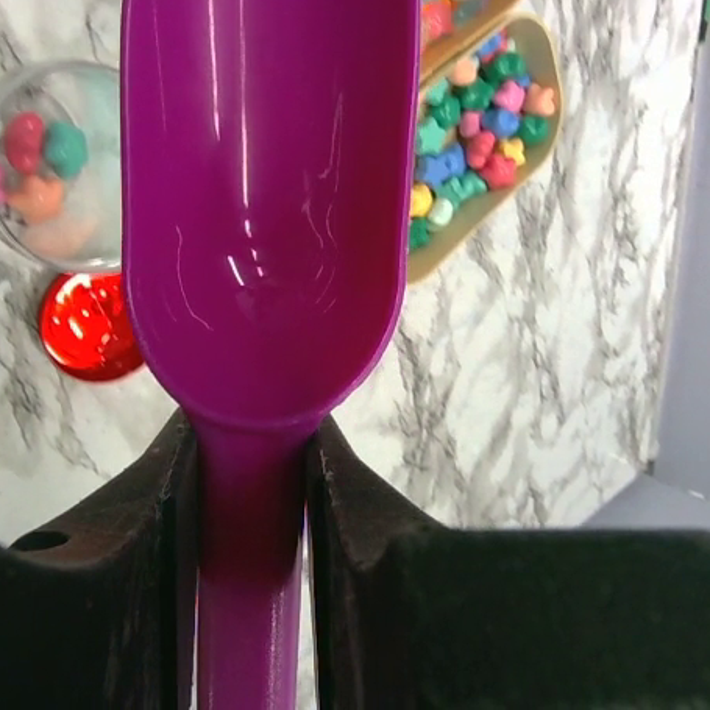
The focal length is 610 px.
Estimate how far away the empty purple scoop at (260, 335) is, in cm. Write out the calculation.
True size ≈ 5.3 cm
Edge pixels: (136, 335), (392, 335)
Size in pixels = 392 − 136 = 256 px
Distance = focal length × true size ÷ size in pixels = 610 × 5.3 ÷ 256 = 12.6 cm
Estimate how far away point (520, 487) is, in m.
0.617
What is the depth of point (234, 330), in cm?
13.7
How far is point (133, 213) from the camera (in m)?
0.128
